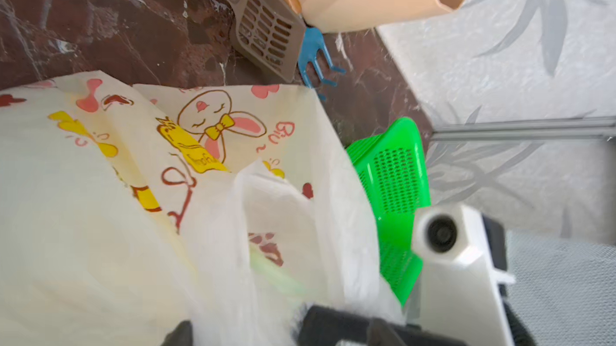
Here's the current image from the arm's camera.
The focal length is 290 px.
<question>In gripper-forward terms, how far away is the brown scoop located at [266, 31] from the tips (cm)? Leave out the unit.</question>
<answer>36.2</answer>
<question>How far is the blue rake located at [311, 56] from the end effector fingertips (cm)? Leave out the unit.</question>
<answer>40.6</answer>
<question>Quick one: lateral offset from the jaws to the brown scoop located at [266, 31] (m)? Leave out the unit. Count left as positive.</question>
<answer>0.018</answer>
